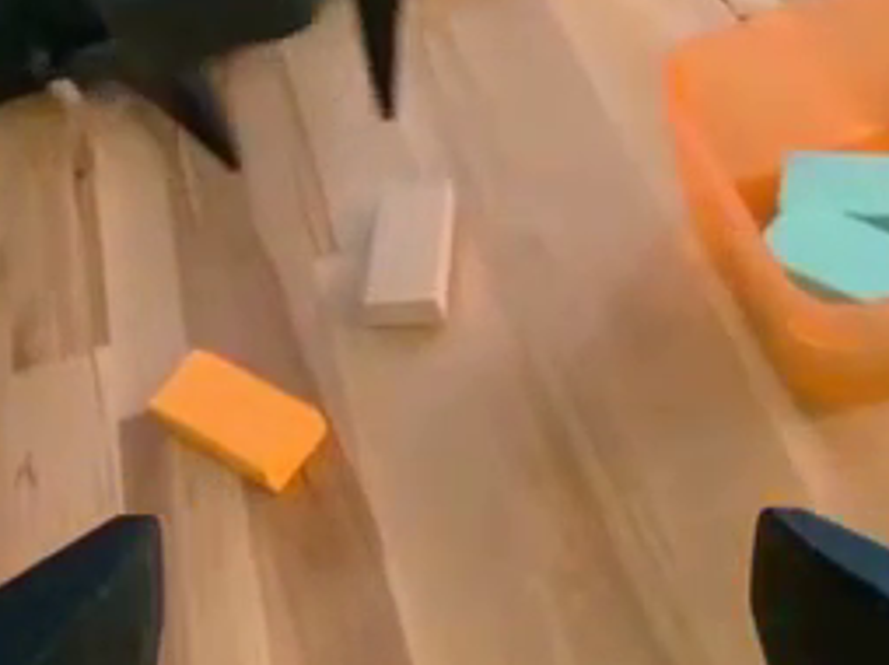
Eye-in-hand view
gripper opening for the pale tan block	1.4 inches
